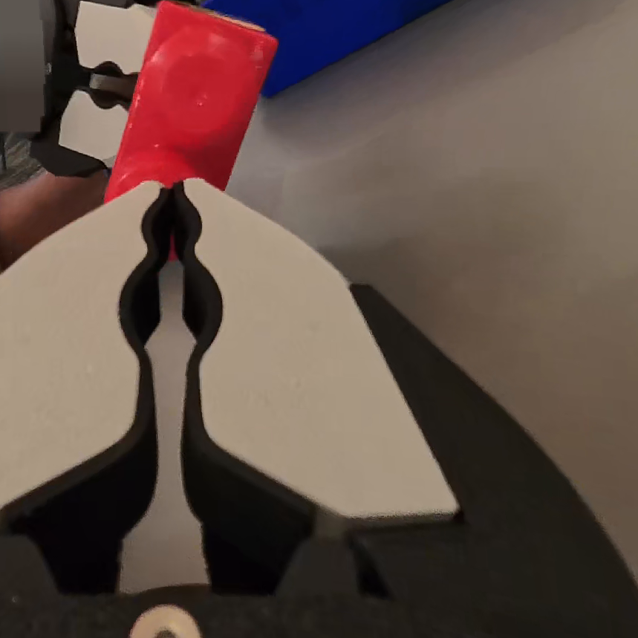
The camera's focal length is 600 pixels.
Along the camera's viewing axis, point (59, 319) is 3.2 inches out.
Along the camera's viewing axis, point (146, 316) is 3.9 inches out.
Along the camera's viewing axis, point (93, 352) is 3.1 inches out.
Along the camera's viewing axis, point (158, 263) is 4.8 inches out.
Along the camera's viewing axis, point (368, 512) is 2.8 inches out.
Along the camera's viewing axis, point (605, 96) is 12.6 inches out.
